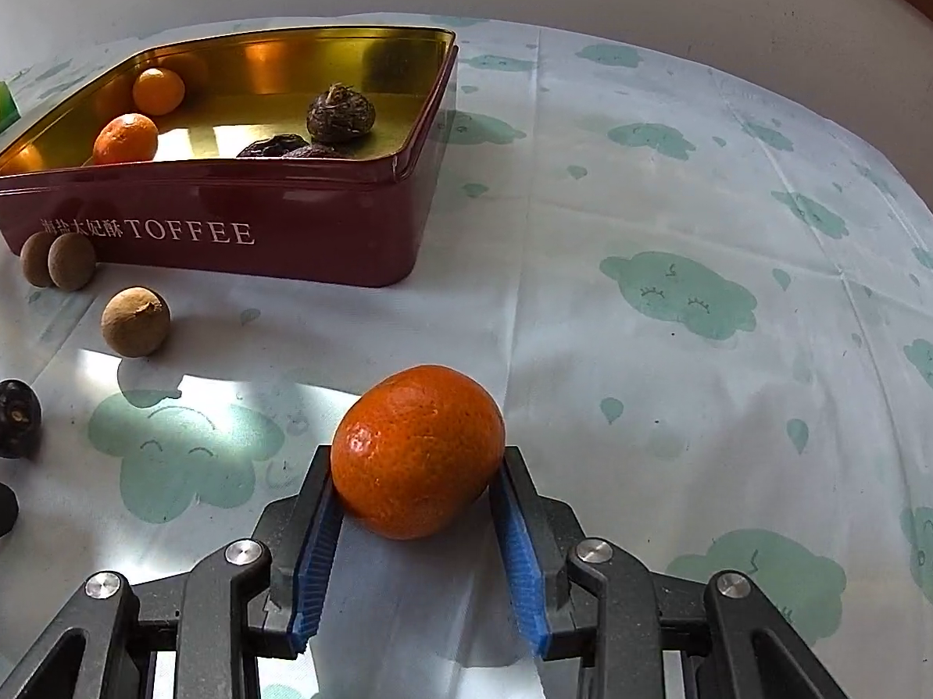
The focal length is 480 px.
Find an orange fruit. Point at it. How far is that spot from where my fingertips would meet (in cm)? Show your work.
Where the fingertips would meet: pixel (421, 471), depth ~ 12.9 cm
Orange fruit: pixel (417, 448), depth ~ 9.3 cm
Forward = object depth - fingertip depth = 9.3 - 12.9 = -3.6 cm
Right of the fingertips ~ -0.1 cm
Down from the fingertips ~ -1.5 cm
Total distance = sqrt(forward**2 + right**2 + down**2) = sqrt((-3.6)**2 + (-0.1)**2 + (-1.5)**2) = 3.9 cm
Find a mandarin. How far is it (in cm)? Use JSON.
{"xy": [156, 88], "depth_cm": 26.8}
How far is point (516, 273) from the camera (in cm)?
17.8
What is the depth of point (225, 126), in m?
0.27
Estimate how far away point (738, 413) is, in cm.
13.8
